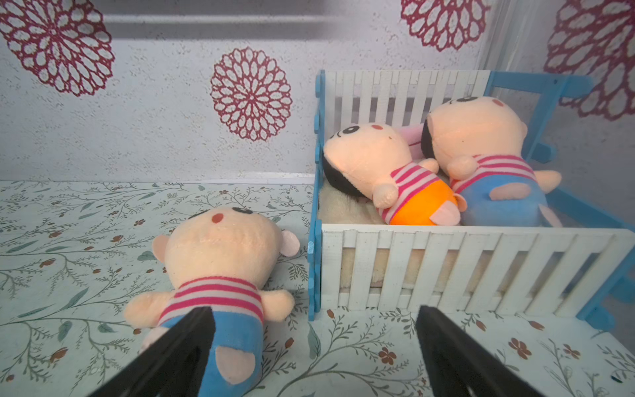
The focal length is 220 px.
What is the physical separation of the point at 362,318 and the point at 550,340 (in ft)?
0.59

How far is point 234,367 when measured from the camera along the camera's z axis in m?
0.14

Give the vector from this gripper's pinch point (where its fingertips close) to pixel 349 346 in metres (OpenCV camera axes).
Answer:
(0.033, 0.084, 0.116)

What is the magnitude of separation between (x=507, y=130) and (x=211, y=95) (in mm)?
508

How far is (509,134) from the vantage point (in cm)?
25.2

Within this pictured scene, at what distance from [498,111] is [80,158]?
2.690 ft

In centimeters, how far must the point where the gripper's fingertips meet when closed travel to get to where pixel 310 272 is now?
11.2

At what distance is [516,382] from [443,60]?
1.695 feet

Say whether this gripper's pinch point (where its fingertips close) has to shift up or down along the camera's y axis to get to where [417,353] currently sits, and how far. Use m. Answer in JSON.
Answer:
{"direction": "down", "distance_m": 0.087}

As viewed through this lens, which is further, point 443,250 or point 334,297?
point 334,297

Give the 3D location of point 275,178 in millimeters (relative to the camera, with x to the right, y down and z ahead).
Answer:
(-96, -36, 546)

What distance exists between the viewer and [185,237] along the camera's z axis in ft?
0.68

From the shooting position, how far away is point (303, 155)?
52.7 cm

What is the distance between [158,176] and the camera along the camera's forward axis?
1.756 feet

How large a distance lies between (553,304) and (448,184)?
0.488 ft

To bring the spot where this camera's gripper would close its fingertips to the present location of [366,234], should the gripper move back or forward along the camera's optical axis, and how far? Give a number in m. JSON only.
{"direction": "forward", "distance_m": 0.102}

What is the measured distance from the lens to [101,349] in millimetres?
211

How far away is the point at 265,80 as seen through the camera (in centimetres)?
45.9

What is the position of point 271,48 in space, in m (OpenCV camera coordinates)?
(-0.084, -0.266, 0.434)

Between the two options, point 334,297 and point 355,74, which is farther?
point 355,74

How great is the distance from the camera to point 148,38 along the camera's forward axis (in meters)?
0.43

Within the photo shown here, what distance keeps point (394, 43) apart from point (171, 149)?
1.731ft

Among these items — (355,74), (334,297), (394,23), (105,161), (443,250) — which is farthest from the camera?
(105,161)

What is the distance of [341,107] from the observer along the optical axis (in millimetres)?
408

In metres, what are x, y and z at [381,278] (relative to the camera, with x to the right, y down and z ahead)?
(0.067, 0.078, 0.223)

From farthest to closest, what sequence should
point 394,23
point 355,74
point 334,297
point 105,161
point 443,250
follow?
point 105,161 → point 394,23 → point 355,74 → point 334,297 → point 443,250
